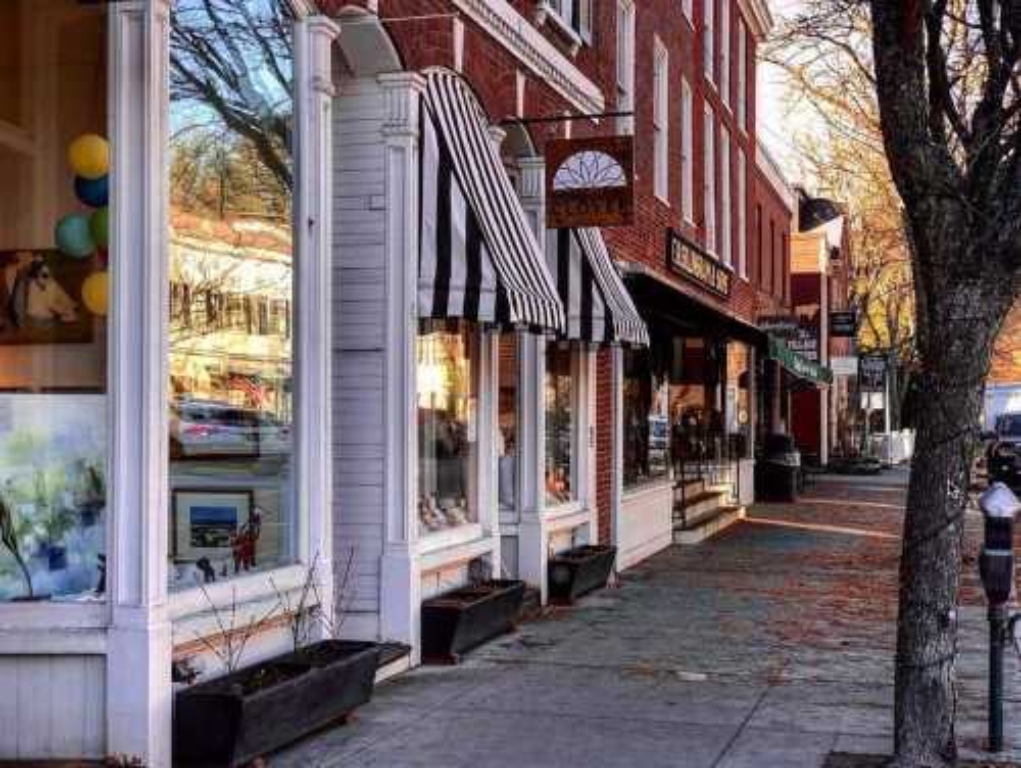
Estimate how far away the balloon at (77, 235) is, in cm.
685.5
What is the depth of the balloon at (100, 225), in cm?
662.5
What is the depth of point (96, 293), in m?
6.621
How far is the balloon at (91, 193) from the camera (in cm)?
668.4
